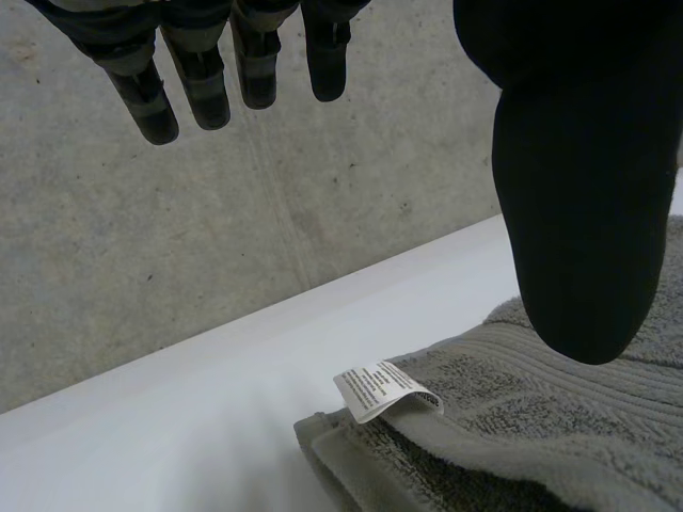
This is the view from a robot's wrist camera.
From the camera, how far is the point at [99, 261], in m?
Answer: 0.551 m
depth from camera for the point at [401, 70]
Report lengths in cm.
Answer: 71.8 cm
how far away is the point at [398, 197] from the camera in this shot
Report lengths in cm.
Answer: 72.7 cm
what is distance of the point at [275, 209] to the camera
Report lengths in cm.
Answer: 64.2 cm
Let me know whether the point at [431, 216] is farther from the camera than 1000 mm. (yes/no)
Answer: no
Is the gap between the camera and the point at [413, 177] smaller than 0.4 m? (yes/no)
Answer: no
